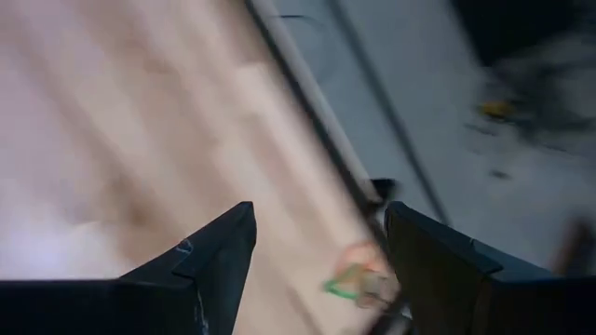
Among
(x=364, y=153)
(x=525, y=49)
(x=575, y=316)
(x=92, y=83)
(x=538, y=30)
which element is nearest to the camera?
(x=575, y=316)

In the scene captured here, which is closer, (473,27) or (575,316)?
(575,316)

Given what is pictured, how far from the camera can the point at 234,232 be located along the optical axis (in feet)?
0.261

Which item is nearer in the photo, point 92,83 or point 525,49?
point 92,83

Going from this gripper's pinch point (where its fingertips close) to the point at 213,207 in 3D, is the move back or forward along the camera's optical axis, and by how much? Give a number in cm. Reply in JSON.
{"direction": "forward", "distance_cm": 23.7}

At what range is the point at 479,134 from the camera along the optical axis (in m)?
2.177

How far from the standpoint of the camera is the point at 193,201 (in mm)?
336

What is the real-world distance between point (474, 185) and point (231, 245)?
2.358 meters

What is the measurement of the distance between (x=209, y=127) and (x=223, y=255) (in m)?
0.305

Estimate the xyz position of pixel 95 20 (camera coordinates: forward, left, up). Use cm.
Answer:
(31.3, 21.1, 15.2)

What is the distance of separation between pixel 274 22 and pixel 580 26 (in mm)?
2541

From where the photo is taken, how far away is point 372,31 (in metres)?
1.767

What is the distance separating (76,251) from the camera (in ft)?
0.918

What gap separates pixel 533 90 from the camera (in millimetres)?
2390

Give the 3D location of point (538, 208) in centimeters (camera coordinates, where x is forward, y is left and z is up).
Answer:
(247.9, -200.5, -35.2)

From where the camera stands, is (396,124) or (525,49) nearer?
(396,124)

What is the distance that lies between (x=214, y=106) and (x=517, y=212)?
2689 millimetres

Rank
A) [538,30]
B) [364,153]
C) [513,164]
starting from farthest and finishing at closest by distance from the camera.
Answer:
[513,164], [538,30], [364,153]

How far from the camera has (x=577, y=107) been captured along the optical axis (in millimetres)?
2504

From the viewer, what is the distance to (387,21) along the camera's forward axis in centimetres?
184.2

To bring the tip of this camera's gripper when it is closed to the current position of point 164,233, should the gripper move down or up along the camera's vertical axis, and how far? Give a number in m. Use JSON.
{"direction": "down", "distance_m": 0.052}

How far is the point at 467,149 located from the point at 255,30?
6.851ft

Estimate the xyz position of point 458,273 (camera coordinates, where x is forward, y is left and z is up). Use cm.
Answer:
(6.7, -3.6, -2.4)

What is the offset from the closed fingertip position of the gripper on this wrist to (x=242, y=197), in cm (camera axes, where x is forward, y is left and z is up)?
(25.6, 7.6, -1.9)

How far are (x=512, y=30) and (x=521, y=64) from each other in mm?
377

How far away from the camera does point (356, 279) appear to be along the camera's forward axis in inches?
16.84

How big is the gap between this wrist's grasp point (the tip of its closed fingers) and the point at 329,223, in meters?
0.319
